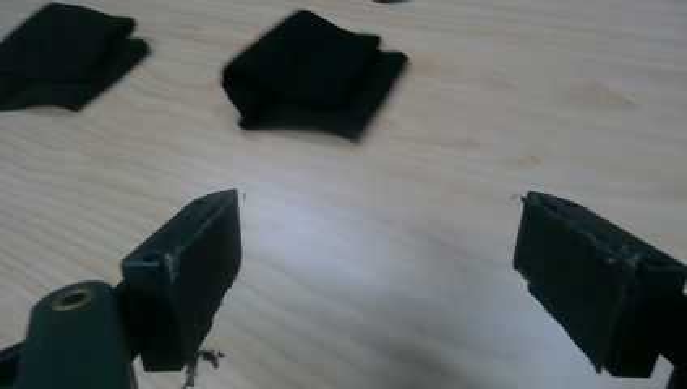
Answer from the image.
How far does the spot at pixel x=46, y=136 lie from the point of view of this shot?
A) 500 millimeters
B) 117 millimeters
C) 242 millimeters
C

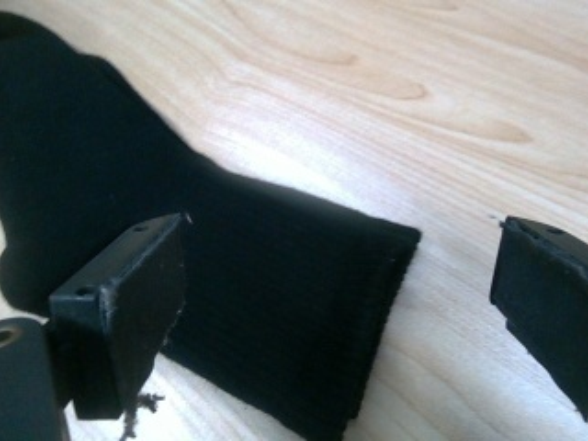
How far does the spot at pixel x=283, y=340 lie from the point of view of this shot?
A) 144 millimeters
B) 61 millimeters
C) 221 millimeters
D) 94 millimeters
A

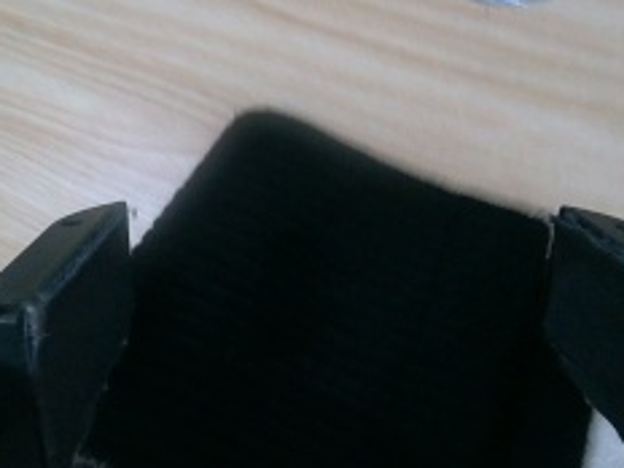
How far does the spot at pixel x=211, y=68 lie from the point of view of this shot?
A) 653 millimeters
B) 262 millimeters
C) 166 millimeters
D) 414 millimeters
C

